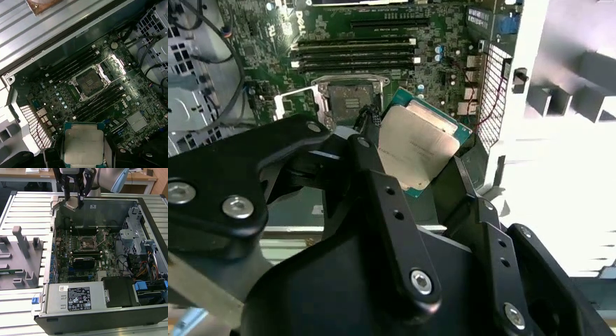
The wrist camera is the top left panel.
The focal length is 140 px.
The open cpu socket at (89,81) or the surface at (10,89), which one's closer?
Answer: The surface at (10,89) is closest.
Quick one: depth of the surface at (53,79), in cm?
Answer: The depth is 37.8 centimetres.
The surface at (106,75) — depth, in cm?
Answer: 38.0 centimetres.
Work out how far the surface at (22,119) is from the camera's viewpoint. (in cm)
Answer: Close to 24.1 centimetres.
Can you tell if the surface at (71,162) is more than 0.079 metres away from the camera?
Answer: Yes.
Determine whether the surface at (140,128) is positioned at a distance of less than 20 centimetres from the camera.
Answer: No.
